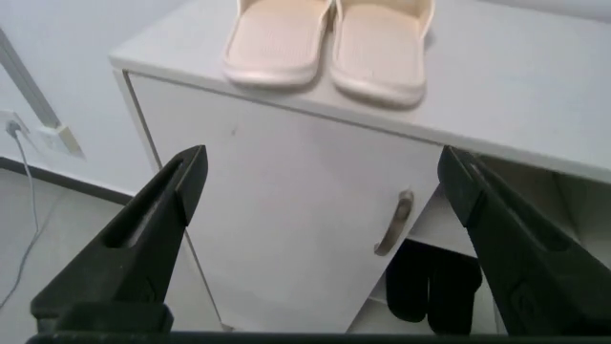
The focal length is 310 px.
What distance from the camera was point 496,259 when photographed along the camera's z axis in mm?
90

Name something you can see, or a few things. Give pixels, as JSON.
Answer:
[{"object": "small metal handle", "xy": [393, 222]}]

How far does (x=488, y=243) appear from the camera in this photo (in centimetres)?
9.4

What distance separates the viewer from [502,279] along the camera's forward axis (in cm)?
8.7

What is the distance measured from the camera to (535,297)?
73 mm

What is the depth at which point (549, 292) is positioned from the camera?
6.9 centimetres
